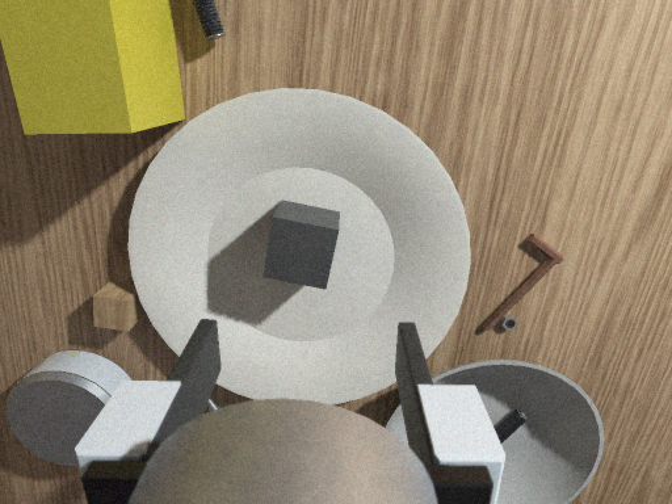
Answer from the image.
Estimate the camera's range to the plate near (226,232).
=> 30.3 cm
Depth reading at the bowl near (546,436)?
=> 35.3 cm
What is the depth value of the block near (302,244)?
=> 26.4 cm
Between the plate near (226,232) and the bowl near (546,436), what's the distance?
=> 28.8 cm
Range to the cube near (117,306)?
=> 30.2 cm
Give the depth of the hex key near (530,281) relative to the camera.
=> 31.0 cm
